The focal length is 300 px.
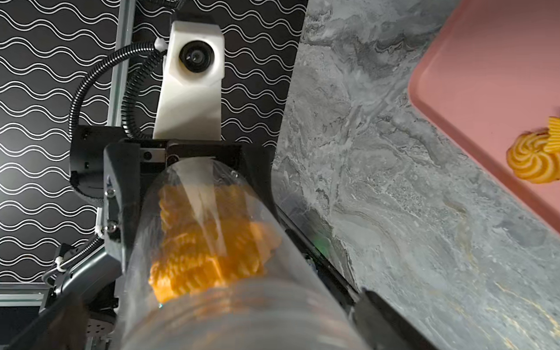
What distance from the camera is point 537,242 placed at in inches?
12.01

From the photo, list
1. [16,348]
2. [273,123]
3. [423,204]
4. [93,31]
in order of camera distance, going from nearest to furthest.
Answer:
[16,348], [423,204], [93,31], [273,123]

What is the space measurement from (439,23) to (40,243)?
0.834 metres

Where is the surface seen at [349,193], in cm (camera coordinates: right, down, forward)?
(10.4, 2.3, 50.6)

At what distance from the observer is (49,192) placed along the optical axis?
580 mm

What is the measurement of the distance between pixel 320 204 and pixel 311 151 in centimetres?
10.0

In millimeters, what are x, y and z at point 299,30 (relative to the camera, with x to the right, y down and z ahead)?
(44, -345, 742)

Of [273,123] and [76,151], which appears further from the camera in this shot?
[273,123]

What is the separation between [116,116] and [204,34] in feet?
1.716

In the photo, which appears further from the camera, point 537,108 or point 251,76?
point 251,76

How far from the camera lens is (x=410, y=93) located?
400 millimetres

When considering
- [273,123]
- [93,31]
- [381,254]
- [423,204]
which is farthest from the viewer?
[273,123]

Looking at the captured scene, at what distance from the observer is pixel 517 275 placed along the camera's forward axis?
1.037 feet

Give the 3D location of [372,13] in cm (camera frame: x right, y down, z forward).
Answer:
(14.3, -24.1, 48.4)

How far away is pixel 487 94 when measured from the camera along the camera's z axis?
33.6cm

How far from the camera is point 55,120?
543mm

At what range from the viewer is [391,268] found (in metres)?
0.429

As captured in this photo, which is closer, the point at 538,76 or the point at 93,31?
the point at 538,76

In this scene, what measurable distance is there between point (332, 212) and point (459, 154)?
0.728 feet

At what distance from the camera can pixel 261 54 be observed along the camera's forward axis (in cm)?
71.8

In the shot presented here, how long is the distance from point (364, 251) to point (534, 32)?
29.8cm

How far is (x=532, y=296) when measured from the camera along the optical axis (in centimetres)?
30.8

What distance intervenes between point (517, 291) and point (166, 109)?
0.334m
